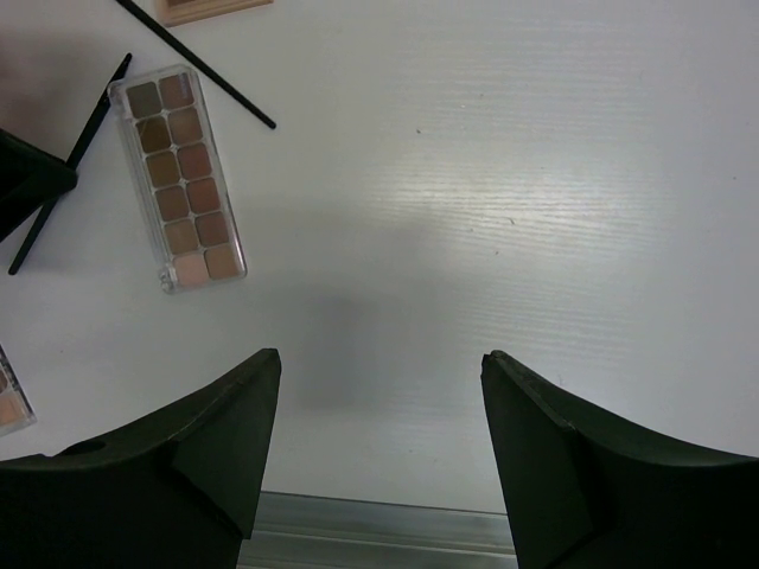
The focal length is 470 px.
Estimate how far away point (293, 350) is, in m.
0.297
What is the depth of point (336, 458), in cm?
30.5
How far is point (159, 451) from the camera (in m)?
0.072
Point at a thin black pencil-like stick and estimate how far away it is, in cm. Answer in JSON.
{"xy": [170, 38], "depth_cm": 27.4}
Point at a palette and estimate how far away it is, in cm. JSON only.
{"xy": [167, 135], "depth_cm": 28.2}
